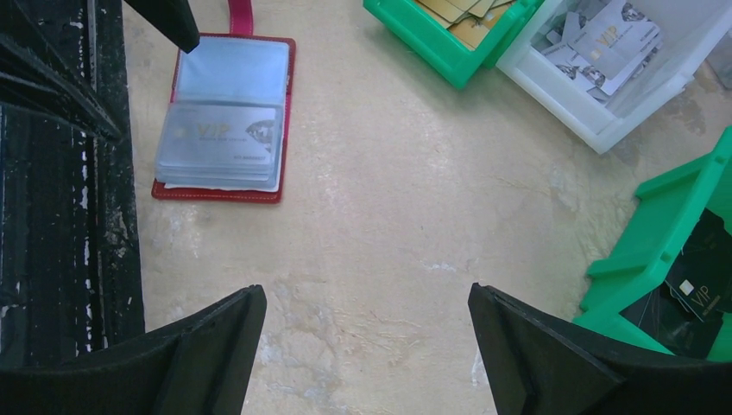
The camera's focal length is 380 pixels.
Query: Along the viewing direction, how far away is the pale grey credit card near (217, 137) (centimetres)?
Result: about 30.6 centimetres
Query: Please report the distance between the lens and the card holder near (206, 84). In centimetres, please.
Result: about 32.4 centimetres
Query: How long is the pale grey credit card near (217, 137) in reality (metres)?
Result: about 0.097 metres
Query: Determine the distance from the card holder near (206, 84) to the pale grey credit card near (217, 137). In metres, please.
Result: about 0.056 metres
